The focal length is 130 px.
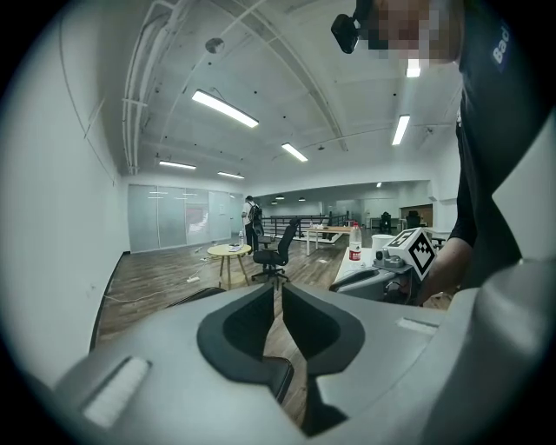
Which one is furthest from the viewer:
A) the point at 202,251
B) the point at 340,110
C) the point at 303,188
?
the point at 303,188

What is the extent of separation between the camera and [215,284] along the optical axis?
6.434 ft

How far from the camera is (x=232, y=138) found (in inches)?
142.42

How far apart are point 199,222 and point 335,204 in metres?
5.724

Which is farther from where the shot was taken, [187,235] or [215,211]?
[215,211]

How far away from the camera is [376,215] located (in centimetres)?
480.6

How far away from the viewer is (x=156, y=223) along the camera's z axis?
3.623 metres

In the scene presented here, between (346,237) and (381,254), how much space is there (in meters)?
5.983

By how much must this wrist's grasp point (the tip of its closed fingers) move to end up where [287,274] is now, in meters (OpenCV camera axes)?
(0.229, 1.005, 2.309)

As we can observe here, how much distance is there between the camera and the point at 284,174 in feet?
16.911

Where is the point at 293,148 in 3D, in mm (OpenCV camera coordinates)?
(425, -1737, 2940)

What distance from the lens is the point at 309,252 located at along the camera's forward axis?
3.692 meters

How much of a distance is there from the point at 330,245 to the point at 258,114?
4471mm

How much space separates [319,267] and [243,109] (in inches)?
155.79

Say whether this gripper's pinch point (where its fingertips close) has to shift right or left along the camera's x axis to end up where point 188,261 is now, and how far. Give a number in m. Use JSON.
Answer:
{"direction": "left", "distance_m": 2.238}

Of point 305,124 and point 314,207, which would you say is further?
point 314,207

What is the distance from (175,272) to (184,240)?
2612mm

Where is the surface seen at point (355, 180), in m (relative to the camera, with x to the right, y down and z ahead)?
(2.675, -1.315, 3.894)

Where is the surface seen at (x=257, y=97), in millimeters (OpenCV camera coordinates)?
(-379, -2559, 2148)

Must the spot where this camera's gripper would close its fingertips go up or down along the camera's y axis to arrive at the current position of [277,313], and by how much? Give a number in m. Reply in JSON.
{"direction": "down", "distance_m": 1.057}

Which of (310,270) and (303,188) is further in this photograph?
(303,188)

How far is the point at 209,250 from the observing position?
5.228ft

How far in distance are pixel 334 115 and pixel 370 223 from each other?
472.5cm

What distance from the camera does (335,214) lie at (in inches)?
207.90

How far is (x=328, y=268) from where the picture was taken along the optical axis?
2.553 meters

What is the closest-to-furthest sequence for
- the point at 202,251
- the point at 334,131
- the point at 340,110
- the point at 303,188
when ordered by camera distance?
the point at 340,110
the point at 334,131
the point at 202,251
the point at 303,188

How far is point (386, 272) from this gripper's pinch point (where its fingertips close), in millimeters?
200
